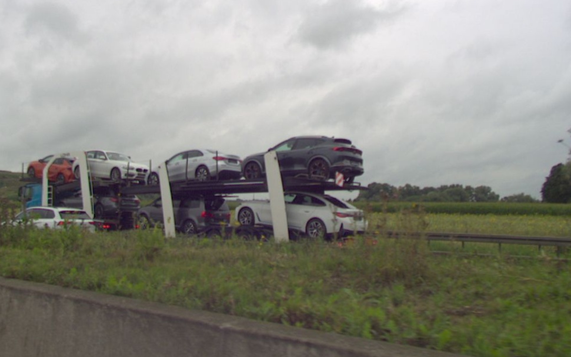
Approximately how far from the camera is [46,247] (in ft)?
21.9

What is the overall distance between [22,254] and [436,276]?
14.6 feet

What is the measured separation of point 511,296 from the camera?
11.7 feet

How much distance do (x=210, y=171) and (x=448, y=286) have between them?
58.5 ft

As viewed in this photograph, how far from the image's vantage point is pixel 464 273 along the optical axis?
4.21m

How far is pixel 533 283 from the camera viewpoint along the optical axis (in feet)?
13.5

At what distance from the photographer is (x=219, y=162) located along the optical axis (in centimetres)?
2117

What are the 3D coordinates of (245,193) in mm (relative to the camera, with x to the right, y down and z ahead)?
(-1581, 560, 22768)

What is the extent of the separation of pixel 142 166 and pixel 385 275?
2098cm

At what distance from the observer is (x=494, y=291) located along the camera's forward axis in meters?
3.63

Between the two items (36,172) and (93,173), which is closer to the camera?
(93,173)

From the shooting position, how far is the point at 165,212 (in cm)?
2168

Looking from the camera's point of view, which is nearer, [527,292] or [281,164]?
[527,292]

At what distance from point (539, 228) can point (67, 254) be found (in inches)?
2046

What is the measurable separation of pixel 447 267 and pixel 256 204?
15967 mm

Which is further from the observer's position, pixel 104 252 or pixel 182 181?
pixel 182 181

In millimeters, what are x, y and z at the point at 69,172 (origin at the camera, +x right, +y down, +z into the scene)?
(-10067, -280, 26424)

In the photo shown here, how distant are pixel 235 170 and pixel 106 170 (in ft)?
23.4

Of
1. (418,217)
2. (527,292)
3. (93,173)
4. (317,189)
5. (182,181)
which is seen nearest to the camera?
(527,292)

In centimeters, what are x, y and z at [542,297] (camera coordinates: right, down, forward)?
(143, 65, 345)

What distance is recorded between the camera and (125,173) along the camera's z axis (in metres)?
24.0

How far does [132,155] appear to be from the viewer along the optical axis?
1025 inches

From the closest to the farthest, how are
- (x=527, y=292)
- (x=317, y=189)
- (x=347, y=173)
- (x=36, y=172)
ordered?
1. (x=527, y=292)
2. (x=347, y=173)
3. (x=317, y=189)
4. (x=36, y=172)
